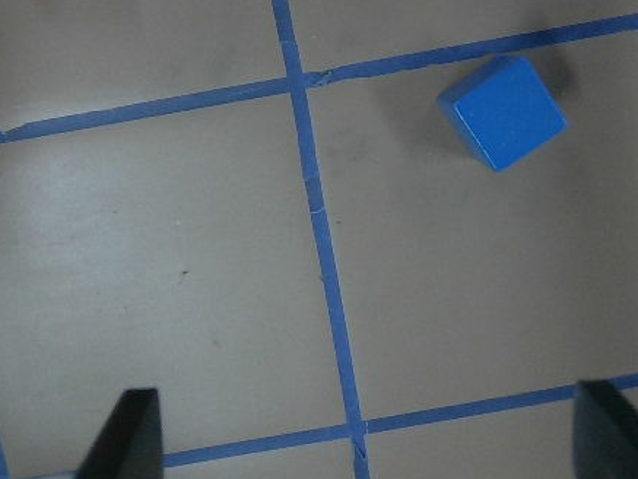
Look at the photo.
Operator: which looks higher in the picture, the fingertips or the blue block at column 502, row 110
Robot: the blue block at column 502, row 110
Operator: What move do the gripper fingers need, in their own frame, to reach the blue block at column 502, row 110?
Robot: right: 3.7 in, up: 2.3 in, forward: 9.1 in
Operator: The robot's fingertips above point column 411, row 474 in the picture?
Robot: yes
